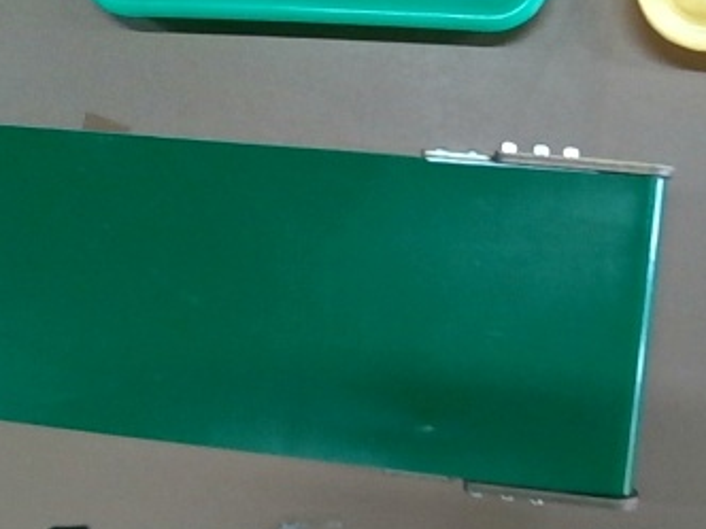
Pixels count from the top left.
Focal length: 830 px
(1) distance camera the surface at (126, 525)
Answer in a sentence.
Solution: The depth is 497 millimeters.
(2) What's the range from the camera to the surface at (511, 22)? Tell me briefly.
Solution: 412 millimeters, roughly.
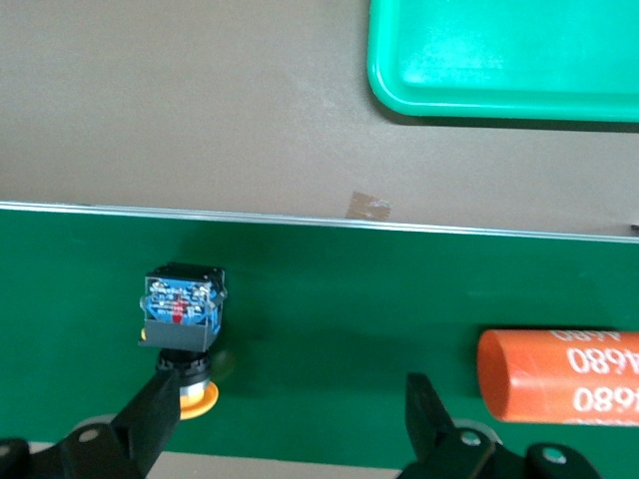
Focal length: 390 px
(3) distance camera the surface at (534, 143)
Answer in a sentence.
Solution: The depth is 266 millimeters.
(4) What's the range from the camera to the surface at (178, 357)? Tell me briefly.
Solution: 191 millimeters, roughly.
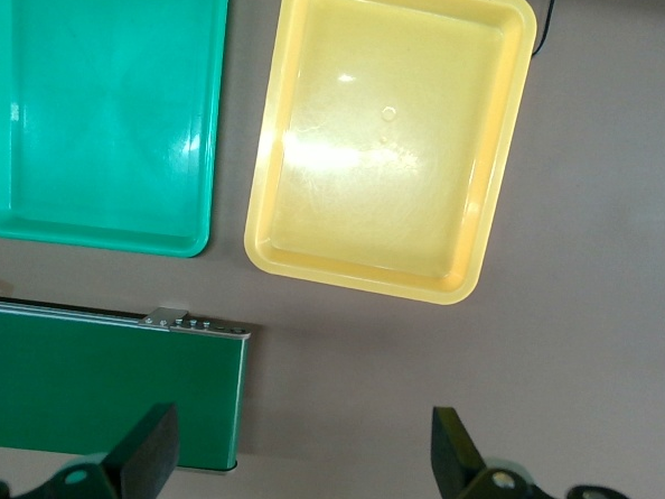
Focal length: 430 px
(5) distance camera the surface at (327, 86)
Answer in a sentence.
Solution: The depth is 481 millimeters.
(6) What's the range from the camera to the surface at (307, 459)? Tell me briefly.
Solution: 540 millimeters, roughly.
